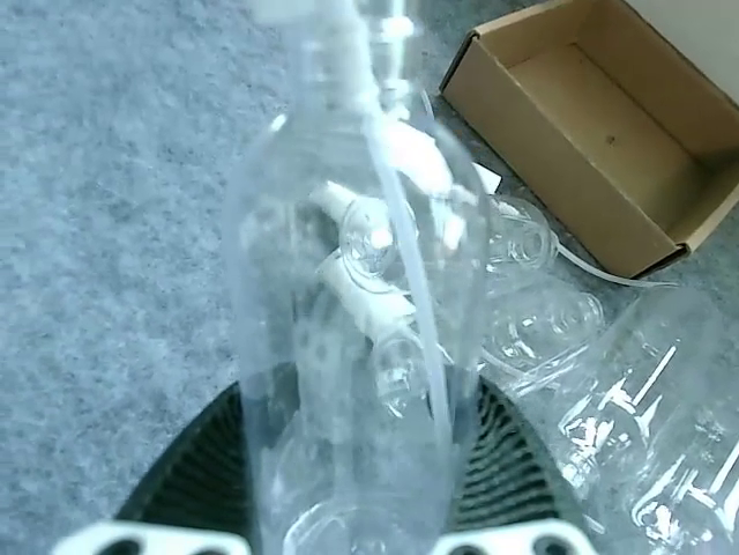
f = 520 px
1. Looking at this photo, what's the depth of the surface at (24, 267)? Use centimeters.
17.9 cm
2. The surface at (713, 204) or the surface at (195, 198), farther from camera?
the surface at (713, 204)
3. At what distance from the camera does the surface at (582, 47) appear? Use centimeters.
37.7 cm
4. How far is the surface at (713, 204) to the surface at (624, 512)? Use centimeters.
17.3 cm
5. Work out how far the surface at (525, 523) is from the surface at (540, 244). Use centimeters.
20.7 cm
